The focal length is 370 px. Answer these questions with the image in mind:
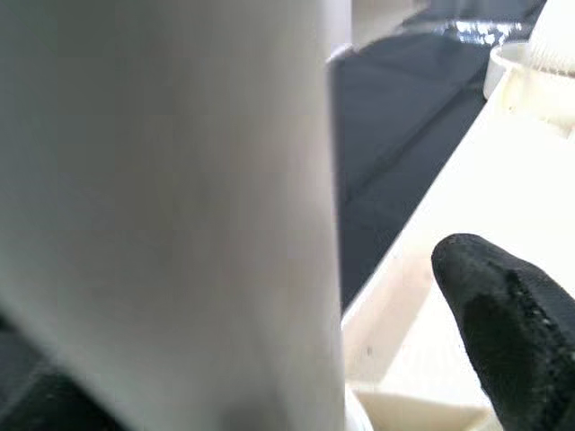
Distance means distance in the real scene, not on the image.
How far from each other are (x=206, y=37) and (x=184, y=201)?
28mm

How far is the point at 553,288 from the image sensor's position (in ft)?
0.220

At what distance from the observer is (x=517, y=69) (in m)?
0.347

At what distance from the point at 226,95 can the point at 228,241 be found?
2.7 cm

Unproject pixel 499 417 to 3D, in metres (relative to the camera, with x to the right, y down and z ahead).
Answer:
(0.041, 0.041, 0.072)

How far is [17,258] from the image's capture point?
6.1 cm

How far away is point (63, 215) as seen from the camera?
58 millimetres

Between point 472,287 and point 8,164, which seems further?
point 472,287

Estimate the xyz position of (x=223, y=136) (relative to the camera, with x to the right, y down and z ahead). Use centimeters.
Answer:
(-1.2, -1.3, 6.5)

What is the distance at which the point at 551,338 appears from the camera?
59mm

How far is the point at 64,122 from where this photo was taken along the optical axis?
0.054 meters

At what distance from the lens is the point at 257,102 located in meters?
0.069

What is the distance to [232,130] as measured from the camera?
66 millimetres

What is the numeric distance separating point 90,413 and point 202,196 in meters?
0.042

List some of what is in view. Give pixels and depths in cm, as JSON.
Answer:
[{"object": "leg", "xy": [172, 197], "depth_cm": 6.1}]

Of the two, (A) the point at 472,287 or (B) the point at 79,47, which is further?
(A) the point at 472,287

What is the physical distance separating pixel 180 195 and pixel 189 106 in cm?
1.5
